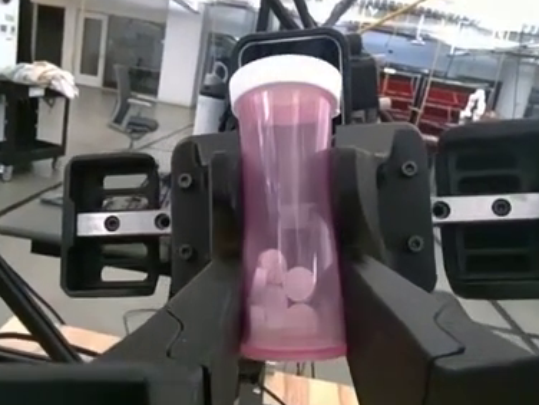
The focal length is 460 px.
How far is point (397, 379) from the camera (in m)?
0.073
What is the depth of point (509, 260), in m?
0.158
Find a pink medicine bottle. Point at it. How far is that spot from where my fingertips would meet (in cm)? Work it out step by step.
Where the fingertips would meet: at (285, 270), depth ≈ 10.9 cm
Pink medicine bottle: at (288, 260), depth ≈ 9.9 cm
Forward = object depth - fingertip depth = 9.9 - 10.9 = -1.0 cm
Right of the fingertips ≈ 0.0 cm
Down from the fingertips ≈ -0.4 cm
Distance = √(forward² + right² + down²) = √((-1.0)² + 0.0² + (-0.4)²) = 1.1 cm
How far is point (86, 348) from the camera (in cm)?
71.0
